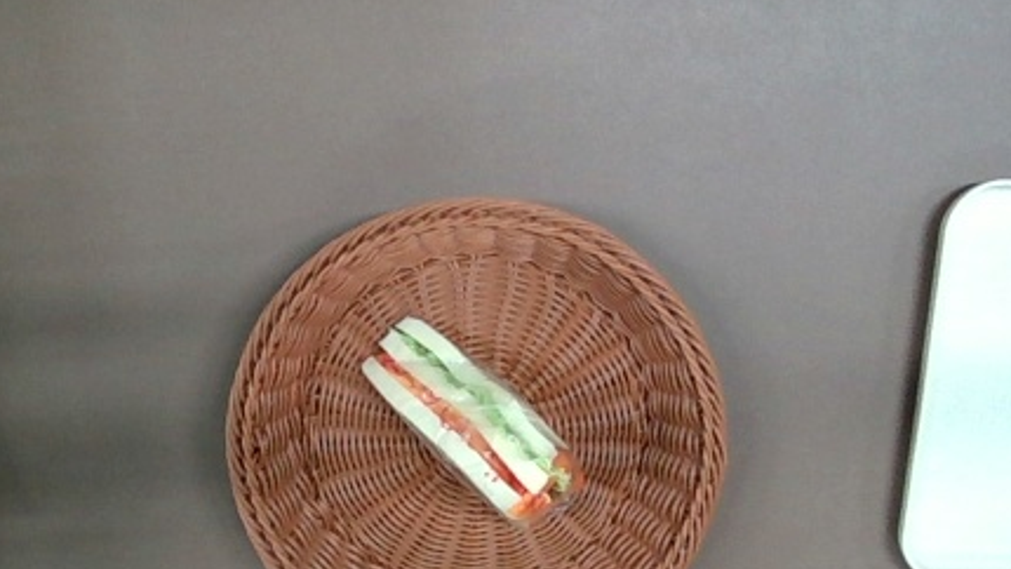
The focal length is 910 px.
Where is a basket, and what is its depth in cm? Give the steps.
Location: (332, 494)
Opposite edges: (265, 561), (683, 307)
Span in pixels = √((683 − 265)² + (561 − 307)²) = 489 px
True span ≈ 29.0 cm
Depth = focal length × true span ÷ span in pixels = 910 × 29.0 ÷ 489 = 54.0 cm
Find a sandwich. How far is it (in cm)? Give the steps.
Location: (476, 417)
Opposite edges: (386, 335), (558, 502)
Span in pixels = √((558 − 386)² + (502 − 335)²) = 240 px
True span ≈ 14.1 cm
Depth = focal length × true span ÷ span in pixels = 910 × 14.1 ÷ 240 = 53.5 cm
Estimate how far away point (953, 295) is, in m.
0.568
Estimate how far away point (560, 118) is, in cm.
55.6
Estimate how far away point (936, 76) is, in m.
0.550
